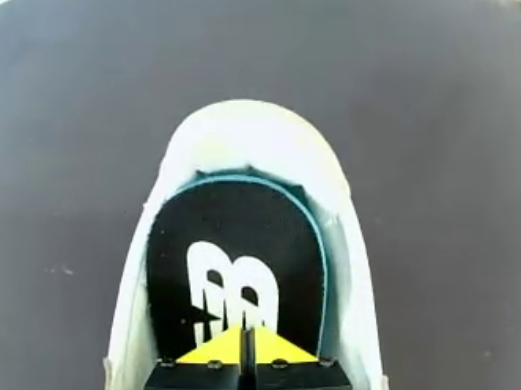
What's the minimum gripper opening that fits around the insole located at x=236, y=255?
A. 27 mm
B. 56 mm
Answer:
B.
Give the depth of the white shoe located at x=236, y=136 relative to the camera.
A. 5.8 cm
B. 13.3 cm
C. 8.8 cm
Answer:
C.
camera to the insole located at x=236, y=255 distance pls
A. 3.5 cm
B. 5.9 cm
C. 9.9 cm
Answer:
C.
